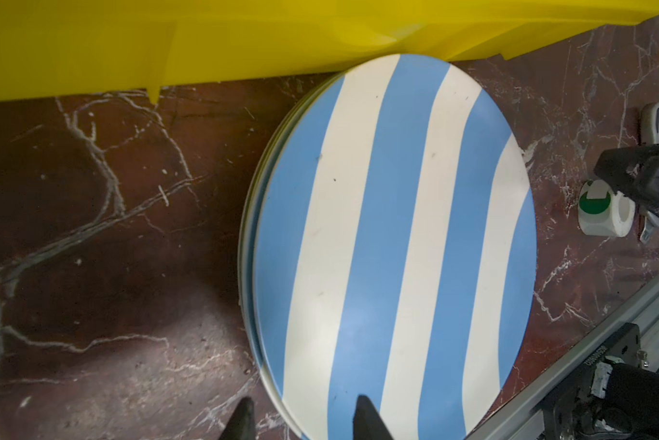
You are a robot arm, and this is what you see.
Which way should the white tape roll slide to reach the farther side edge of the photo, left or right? Left.
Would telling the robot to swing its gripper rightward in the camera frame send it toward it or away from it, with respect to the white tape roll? Toward it.
